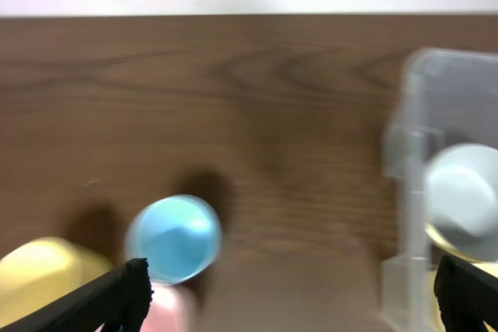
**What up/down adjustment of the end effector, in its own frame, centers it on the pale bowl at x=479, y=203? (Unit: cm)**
down: 11.5

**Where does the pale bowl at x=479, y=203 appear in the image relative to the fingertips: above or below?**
above

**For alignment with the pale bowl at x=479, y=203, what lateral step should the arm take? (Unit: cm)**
right: 22.0

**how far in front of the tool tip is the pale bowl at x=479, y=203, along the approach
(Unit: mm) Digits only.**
217

